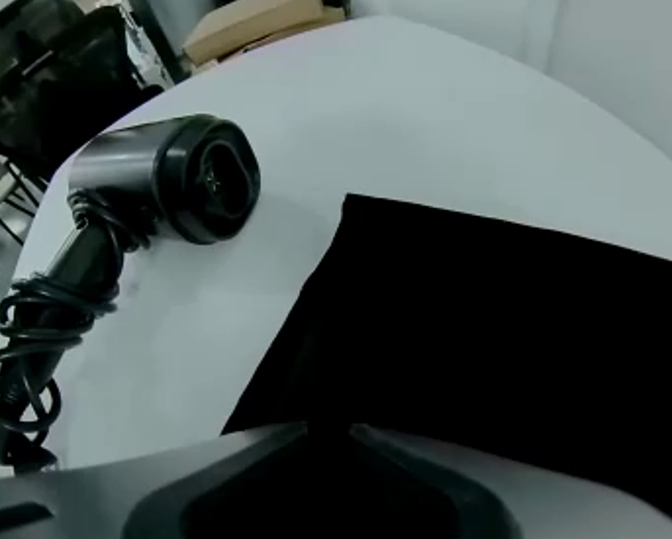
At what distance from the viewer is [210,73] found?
39.4 centimetres

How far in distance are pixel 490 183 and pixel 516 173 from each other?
23mm

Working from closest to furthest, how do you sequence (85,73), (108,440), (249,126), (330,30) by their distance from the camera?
(108,440)
(249,126)
(330,30)
(85,73)

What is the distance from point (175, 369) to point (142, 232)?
8.6 centimetres

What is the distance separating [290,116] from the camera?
0.26 metres

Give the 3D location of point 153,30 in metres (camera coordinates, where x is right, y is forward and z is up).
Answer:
(-1.522, 1.881, 2.045)

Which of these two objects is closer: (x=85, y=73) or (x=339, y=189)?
(x=339, y=189)

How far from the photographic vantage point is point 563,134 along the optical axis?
192 mm

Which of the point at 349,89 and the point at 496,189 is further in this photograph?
the point at 349,89

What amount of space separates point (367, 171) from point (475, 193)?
0.07m

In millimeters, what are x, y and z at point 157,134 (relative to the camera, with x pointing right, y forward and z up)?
(-94, 136, 73)

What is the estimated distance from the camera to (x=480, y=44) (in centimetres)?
32.4

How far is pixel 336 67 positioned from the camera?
0.31m

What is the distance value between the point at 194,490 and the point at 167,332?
0.12 meters

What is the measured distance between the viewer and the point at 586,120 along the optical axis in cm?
19.9

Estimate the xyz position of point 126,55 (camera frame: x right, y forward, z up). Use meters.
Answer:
(-0.644, 0.691, 0.672)

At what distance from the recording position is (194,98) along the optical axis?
1.139 ft

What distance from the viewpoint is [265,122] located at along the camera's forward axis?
264 millimetres

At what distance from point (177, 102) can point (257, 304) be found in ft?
1.21

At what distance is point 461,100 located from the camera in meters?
0.23

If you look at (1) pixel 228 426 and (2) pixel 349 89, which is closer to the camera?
(1) pixel 228 426

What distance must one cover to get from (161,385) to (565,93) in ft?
1.32

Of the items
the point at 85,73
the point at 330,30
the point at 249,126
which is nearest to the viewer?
the point at 249,126
